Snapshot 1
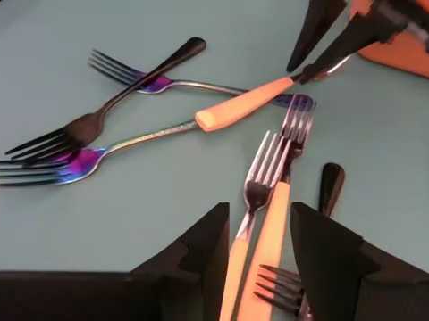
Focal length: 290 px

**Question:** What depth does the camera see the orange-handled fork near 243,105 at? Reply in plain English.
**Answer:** It's about 25 cm away.

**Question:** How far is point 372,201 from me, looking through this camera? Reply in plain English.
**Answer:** It's roughly 23 cm from the lens.

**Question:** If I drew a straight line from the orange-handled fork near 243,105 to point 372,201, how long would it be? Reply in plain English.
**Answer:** Straight line: 14 cm.

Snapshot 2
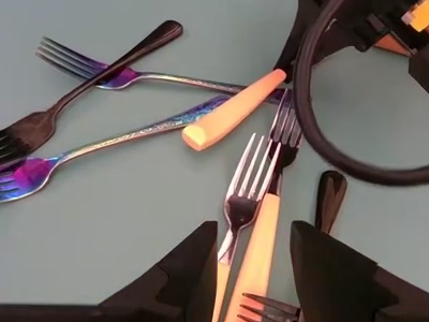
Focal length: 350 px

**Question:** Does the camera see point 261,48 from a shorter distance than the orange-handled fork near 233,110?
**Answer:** No

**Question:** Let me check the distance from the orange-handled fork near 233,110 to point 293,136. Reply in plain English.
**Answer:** They're about 5 cm apart.

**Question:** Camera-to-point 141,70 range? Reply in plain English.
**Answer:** About 28 cm.

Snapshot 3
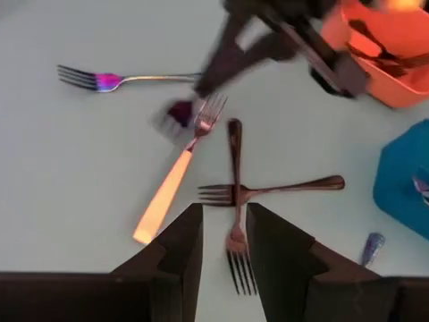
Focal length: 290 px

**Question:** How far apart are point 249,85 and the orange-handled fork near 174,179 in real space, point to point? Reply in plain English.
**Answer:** It's about 18 cm.

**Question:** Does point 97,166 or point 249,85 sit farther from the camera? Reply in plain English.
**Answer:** point 249,85

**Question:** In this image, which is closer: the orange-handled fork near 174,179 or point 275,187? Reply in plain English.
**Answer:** Should be the orange-handled fork near 174,179.

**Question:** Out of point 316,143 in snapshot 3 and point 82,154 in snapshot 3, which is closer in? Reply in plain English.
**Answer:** Going with point 82,154 in snapshot 3.

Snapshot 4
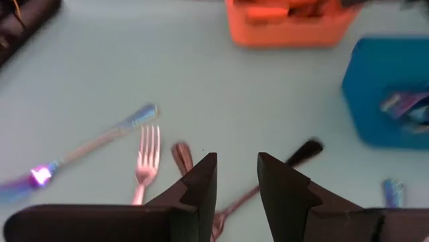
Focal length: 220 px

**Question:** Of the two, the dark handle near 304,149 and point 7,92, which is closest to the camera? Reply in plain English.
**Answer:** The dark handle near 304,149 is nearer the lens.

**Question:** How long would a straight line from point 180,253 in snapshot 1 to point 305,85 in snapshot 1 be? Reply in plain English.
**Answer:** About 27 cm, straight-line.

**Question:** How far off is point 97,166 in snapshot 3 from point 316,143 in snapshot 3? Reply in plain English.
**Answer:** It's about 28 cm.

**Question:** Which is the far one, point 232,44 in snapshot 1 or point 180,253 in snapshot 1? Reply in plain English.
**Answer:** The farther one is point 232,44 in snapshot 1.

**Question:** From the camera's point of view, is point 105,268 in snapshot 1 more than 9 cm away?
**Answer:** Yes

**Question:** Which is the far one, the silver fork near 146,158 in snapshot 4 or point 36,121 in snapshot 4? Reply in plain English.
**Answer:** point 36,121 in snapshot 4

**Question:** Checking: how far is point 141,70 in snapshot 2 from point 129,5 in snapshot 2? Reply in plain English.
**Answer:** That's roughly 8 cm.

